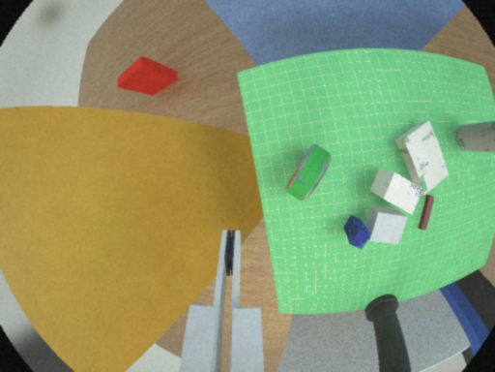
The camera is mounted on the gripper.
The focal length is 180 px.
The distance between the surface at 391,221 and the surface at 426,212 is 4 in.
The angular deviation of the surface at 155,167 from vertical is 0 degrees.
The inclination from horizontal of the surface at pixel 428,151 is 0 degrees.
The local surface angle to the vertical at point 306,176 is 88 degrees.
